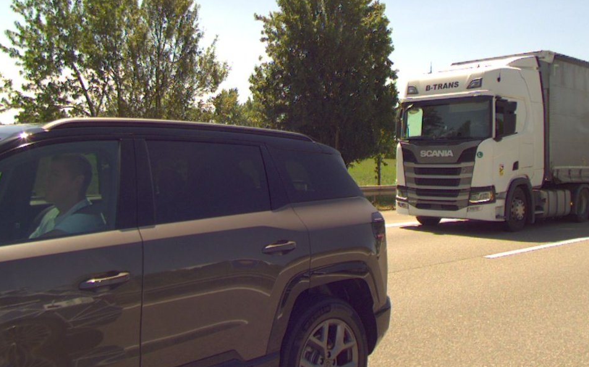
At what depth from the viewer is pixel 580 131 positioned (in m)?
16.2

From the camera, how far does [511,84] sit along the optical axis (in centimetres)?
1386

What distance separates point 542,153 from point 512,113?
190cm

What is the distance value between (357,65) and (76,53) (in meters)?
12.1

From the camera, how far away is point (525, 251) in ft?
34.1

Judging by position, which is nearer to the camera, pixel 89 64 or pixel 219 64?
pixel 89 64

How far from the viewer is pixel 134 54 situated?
18734mm

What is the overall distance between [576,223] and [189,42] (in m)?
12.9

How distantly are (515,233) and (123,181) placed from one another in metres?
11.9

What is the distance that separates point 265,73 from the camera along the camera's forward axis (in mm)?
26928

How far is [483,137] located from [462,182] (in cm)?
108

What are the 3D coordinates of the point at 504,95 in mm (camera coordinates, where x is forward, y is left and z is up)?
(13660, -4467, 1827)

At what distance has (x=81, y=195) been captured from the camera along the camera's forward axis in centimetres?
255

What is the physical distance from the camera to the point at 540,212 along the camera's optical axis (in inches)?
599

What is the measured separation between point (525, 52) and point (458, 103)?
2.64 m

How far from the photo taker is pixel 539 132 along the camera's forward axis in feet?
47.9

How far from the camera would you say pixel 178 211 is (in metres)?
2.98

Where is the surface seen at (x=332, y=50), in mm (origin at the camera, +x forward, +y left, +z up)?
(24918, -1507, 5190)

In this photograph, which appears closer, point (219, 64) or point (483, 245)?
point (483, 245)

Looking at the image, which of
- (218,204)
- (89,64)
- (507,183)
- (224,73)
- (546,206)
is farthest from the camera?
(224,73)

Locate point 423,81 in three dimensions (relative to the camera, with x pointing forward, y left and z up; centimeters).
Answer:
(1476, -299, 234)

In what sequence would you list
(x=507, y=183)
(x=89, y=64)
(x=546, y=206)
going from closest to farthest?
1. (x=507, y=183)
2. (x=546, y=206)
3. (x=89, y=64)

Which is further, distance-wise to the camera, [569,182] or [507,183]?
[569,182]
